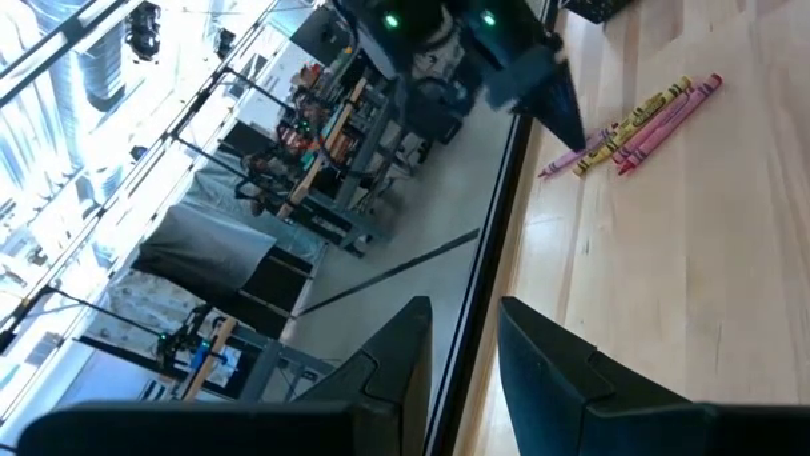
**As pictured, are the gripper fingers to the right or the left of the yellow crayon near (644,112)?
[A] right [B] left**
B

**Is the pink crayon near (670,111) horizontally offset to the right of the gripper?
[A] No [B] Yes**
B

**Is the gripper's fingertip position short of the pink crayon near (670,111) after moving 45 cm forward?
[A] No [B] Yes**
A

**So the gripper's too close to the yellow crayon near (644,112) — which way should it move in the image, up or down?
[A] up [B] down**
B

